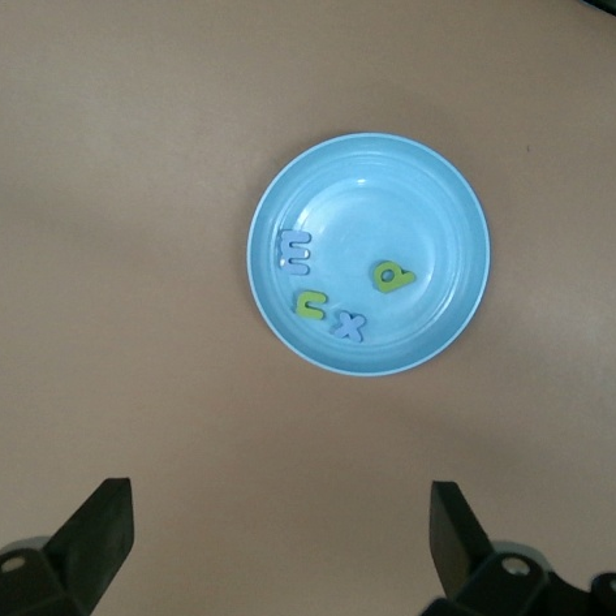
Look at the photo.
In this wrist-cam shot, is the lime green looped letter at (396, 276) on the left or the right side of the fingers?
right
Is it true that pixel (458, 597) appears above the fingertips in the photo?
no
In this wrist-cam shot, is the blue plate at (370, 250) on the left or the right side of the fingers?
right
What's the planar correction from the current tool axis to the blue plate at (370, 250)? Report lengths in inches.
2.3 inches to the right; 3.8 inches up
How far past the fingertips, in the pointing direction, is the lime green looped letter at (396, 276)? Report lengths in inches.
approximately 10.8 inches
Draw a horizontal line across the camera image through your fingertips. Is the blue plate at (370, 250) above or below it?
above
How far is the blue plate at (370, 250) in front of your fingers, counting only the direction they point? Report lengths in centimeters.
approximately 28.1 centimeters
